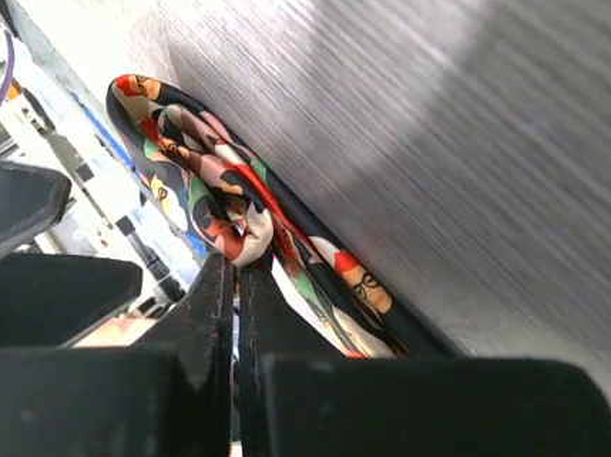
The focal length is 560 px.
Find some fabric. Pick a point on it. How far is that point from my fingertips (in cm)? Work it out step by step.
Where the fingertips would meet: pixel (240, 269), depth ≈ 14.9 cm
Fabric: pixel (210, 181), depth ≈ 14.6 cm
Forward = object depth - fingertip depth = 14.6 - 14.9 = -0.3 cm
Right of the fingertips ≈ -0.8 cm
Down from the fingertips ≈ -2.3 cm
Total distance = sqrt(forward^2 + right^2 + down^2) = sqrt((-0.3)^2 + (-0.8)^2 + (-2.3)^2) = 2.5 cm
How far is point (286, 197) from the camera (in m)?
0.14
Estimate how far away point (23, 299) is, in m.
0.20
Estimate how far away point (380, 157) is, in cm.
8.9
